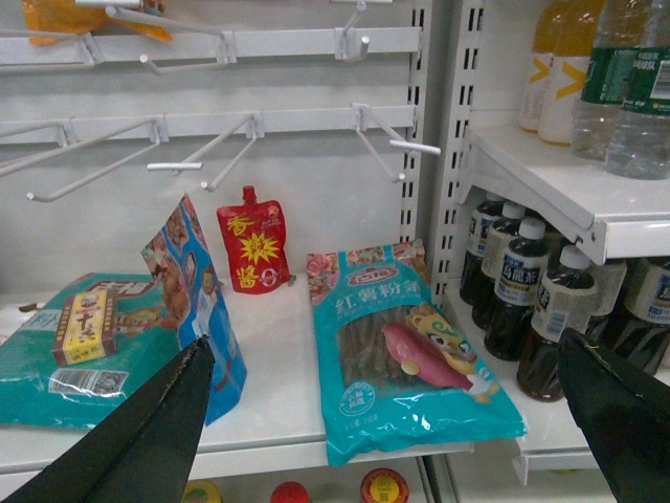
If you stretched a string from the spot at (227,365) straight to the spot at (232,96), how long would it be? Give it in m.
0.364 m
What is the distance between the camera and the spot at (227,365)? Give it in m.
0.475 m
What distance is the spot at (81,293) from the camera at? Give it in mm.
552 mm
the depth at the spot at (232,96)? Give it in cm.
58.4 cm
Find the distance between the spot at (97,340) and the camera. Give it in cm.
46.9 cm
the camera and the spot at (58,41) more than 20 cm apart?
yes
